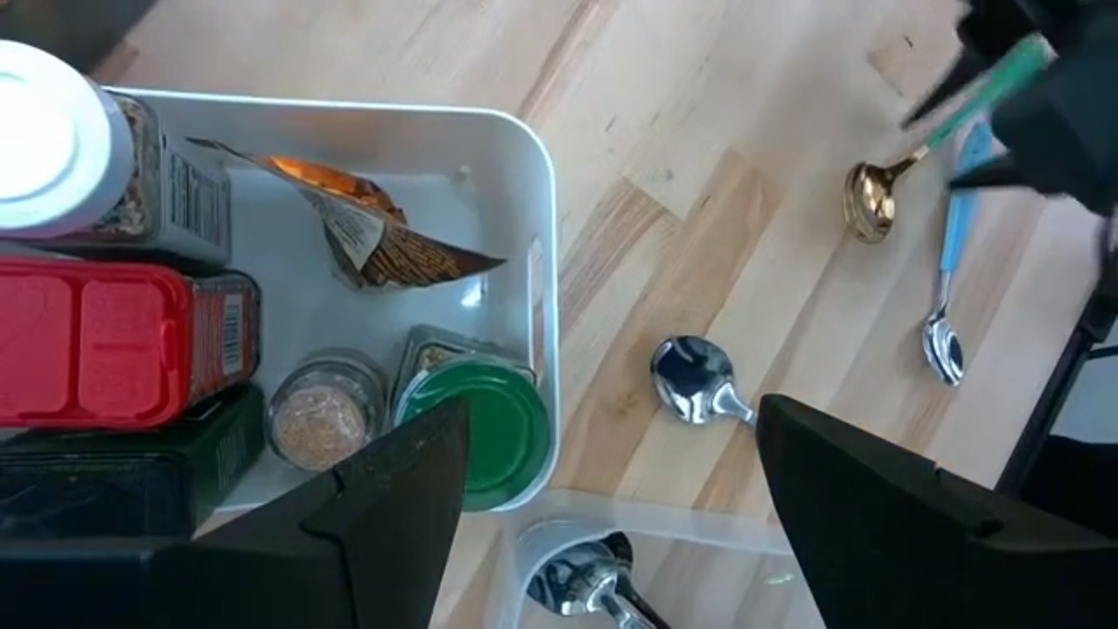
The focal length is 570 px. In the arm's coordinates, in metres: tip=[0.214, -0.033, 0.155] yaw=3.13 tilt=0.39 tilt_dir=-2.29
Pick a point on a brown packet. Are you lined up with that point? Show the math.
Brown packet: pixel (386, 254)
Where the gripper would land: (499, 345)
Offset right in the picture ≈ -0.046 m
Offset up in the picture ≈ 0.037 m
Picture right, in the arm's axes = (cos(yaw), sin(yaw)) = (cos(3.13), sin(3.13)) = (-1.000, 0.012)
Picture up, in the arm's axes = (-sin(yaw), cos(yaw)) = (-0.012, -1.000)
Move = offset right · picture right + offset up · picture up = -0.046 · (-1.000, 0.012) + 0.037 · (-0.012, -1.000) = (0.046, -0.038) m
Target = tip + move = (0.214, -0.033) + (0.046, -0.038) = (0.260, -0.071) m
Distance to move = √(0.046² + (-0.038)²) = 0.060 m
Lined up (within 0.02 m)? 0.060 ≥ 0.02, so no
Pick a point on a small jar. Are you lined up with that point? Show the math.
Small jar: pixel (327, 413)
Where the gripper would land: (499, 345)
Offset right in the picture ≈ -0.068 m
Offset up in the picture ≈ -0.018 m
Picture right, in the arm's axes = (cos(yaw), sin(yaw)) = (cos(3.13), sin(3.13)) = (-1.000, 0.012)
Picture up, in the arm's axes = (-sin(yaw), cos(yaw)) = (-0.012, -1.000)
Move = offset right · picture right + offset up · picture up = -0.068 · (-1.000, 0.012) + (-0.018) · (-0.012, -1.000) = (0.068, 0.017) m
Target = tip + move = (0.214, -0.033) + (0.068, 0.017) = (0.282, -0.016) m
Distance to move = √(0.068² + 0.017²) = 0.070 m
Lined up (within 0.02 m)? 0.070 ≥ 0.02, so no
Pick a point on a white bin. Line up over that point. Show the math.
White bin: pixel (460, 163)
Where the gripper would land: (499, 345)
Offset right in the picture ≈ -0.018 m
Offset up in the picture ≈ 0.080 m
Picture right, in the arm's axes = (cos(yaw), sin(yaw)) = (cos(3.13), sin(3.13)) = (-1.000, 0.012)
Picture up, in the arm's axes = (-sin(yaw), cos(yaw)) = (-0.012, -1.000)
Move = offset right · picture right + offset up · picture up = -0.018 · (-1.000, 0.012) + 0.080 · (-0.012, -1.000) = (0.017, -0.080) m
Target = tip + move = (0.214, -0.033) + (0.017, -0.080) = (0.231, -0.113) m
Distance to move = √(0.017² + (-0.080)²) = 0.082 m
Lined up before moving (within 0.02 m)? 0.082 ≥ 0.02, so no
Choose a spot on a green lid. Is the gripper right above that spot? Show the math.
Green lid: pixel (510, 427)
Where the gripper would land: (499, 345)
Offset right in the picture ≈ -0.011 m
Offset up in the picture ≈ -0.014 m
Picture right, in the arm's axes = (cos(yaw), sin(yaw)) = (cos(3.13), sin(3.13)) = (-1.000, 0.012)
Picture up, in the arm's axes = (-sin(yaw), cos(yaw)) = (-0.012, -1.000)
Move = offset right · picture right + offset up · picture up = -0.011 · (-1.000, 0.012) + (-0.014) · (-0.012, -1.000) = (0.011, 0.014) m
Target = tip + move = (0.214, -0.033) + (0.011, 0.014) = (0.225, -0.019) m
Distance to move = √(0.011² + 0.014²) = 0.018 m
Lined up (within 0.02 m)? 0.018 < 0.02, so yes
